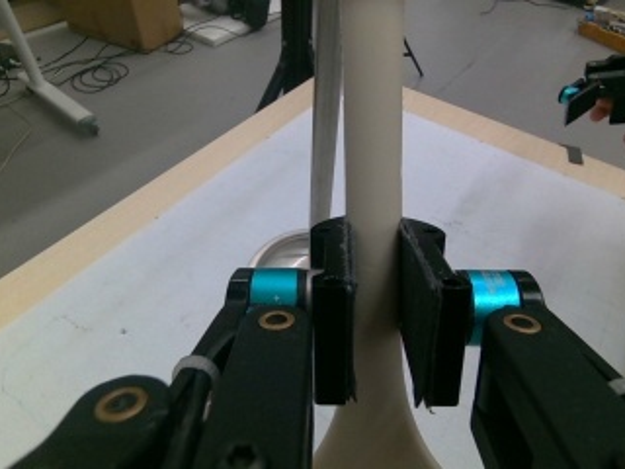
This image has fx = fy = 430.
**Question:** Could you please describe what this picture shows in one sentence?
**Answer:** A black robotic gripper with shiny blue-green parts holds a pale, smooth upright object that widens at the bottom, above a white tabletop with a light wooden border.

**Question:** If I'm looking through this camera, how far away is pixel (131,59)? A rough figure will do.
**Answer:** roughly 206 cm

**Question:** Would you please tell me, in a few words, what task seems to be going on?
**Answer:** Gripping a pale utensil-like object

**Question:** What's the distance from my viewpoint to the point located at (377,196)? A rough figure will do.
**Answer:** roughly 10 cm

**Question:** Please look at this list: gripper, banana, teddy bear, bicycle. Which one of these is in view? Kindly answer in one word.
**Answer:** Gripper

